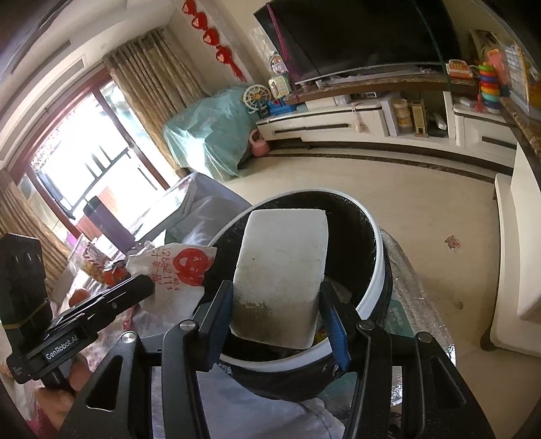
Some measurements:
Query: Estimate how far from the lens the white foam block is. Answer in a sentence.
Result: The white foam block has a depth from the camera of 10.4 centimeters.
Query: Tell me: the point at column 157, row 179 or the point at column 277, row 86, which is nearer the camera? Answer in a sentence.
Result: Of the point at column 157, row 179 and the point at column 277, row 86, the one in front from the camera's view is the point at column 277, row 86.
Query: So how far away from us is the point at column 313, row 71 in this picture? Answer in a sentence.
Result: The point at column 313, row 71 sits 99.7 centimeters from the camera.
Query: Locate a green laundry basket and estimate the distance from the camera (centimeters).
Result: I don't see any green laundry basket in this image.
